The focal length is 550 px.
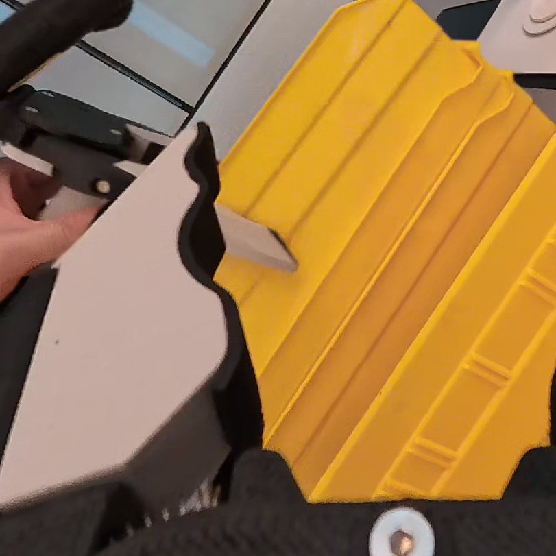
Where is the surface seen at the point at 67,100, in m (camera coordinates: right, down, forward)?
(-0.114, -0.102, 0.331)

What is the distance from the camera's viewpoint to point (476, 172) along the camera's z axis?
0.941 feet

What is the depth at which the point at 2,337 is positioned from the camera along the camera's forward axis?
8.9cm

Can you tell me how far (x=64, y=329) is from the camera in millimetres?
88

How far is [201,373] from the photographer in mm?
78

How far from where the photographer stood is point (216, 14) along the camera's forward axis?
295.2 cm

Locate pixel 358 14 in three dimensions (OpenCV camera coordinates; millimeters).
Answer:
(40, -138, 268)

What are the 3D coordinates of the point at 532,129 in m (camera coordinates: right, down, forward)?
(0.141, -0.081, 0.278)

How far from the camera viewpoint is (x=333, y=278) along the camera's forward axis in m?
0.307

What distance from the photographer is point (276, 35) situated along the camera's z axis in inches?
117.15

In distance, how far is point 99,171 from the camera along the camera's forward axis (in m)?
0.278

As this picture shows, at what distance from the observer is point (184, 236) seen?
100 millimetres
